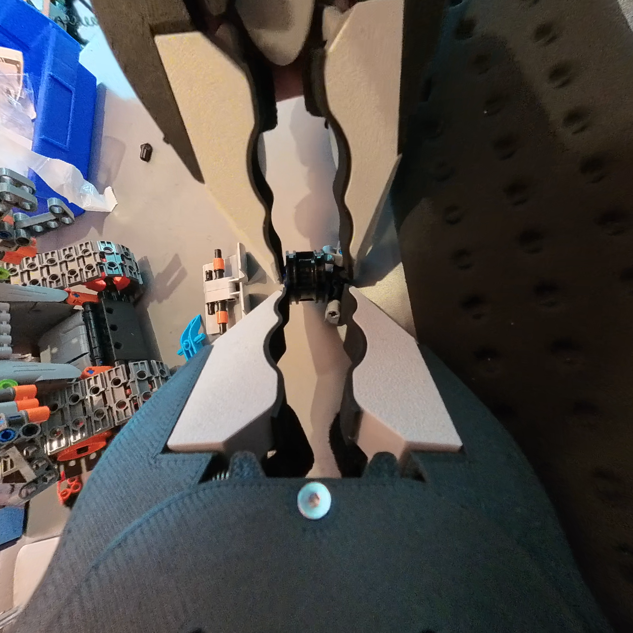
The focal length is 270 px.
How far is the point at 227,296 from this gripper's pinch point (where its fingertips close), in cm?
7.0

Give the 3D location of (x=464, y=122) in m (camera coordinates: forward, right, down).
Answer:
(0.121, 0.067, -0.088)

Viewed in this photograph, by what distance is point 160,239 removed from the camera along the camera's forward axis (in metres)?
0.245

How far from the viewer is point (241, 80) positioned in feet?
0.271

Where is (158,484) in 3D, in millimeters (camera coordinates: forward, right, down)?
(55, -33, 35)

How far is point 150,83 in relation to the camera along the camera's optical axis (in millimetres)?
81

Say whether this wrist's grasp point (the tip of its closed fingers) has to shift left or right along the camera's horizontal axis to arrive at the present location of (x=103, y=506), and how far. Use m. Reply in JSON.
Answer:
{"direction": "left", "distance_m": 0.042}

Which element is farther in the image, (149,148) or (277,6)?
(149,148)

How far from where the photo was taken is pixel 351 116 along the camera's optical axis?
0.300 ft

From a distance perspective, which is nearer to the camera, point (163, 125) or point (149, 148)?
point (163, 125)

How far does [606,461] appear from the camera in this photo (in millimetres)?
88

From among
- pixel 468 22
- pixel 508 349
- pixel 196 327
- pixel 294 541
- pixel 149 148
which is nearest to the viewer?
pixel 294 541

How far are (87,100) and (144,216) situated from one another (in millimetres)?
206

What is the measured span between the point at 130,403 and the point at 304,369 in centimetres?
11.6

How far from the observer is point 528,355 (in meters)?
0.101

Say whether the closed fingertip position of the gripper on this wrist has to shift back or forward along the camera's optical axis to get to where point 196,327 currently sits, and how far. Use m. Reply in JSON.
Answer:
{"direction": "forward", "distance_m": 0.047}

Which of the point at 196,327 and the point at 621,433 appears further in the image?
the point at 196,327

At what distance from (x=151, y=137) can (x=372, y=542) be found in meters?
0.364

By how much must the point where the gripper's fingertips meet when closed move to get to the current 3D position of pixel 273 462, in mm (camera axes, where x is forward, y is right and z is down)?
(3, -25, 101)

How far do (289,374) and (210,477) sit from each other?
11.0 cm

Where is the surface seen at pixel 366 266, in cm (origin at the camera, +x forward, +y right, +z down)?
(15.4, 2.9, -2.9)

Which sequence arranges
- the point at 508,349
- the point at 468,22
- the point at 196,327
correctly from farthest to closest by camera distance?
the point at 196,327, the point at 468,22, the point at 508,349

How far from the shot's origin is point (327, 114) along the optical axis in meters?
0.093

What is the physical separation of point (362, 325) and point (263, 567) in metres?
0.074

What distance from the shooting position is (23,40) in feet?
0.996

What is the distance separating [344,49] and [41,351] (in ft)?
0.888

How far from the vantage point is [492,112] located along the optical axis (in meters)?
0.116
